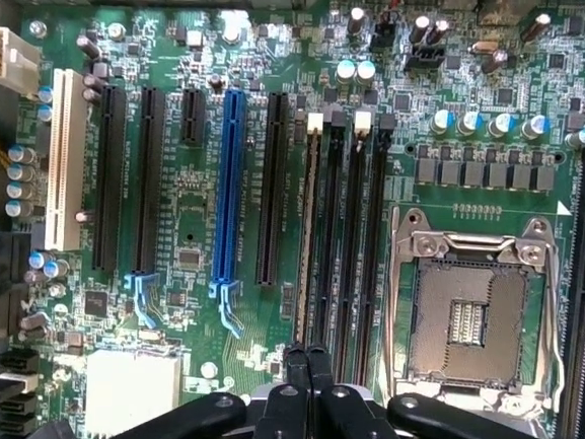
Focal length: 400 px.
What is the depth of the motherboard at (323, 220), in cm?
19.5
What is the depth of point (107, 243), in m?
0.19
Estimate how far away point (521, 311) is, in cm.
18.2
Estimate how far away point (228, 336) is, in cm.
19.8
